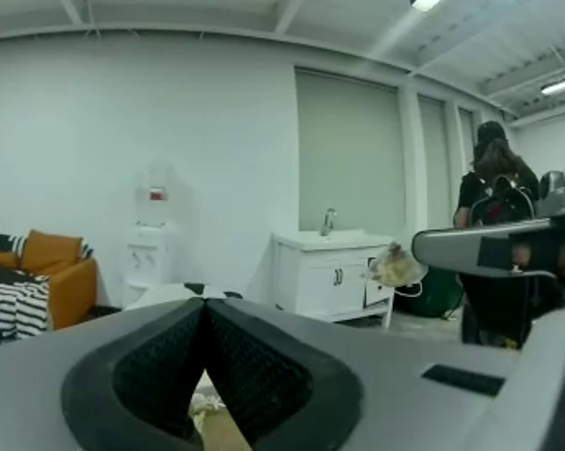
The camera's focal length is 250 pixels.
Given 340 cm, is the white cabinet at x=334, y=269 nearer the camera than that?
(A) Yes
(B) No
A
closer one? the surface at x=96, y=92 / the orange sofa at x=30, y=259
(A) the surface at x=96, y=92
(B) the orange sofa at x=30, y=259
B
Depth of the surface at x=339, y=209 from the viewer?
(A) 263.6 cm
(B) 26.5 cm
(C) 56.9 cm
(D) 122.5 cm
A
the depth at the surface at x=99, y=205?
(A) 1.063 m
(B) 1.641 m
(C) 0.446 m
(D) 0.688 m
B
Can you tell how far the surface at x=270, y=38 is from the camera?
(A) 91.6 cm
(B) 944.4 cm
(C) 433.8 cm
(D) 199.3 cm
D
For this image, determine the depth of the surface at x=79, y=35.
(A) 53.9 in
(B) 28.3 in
A
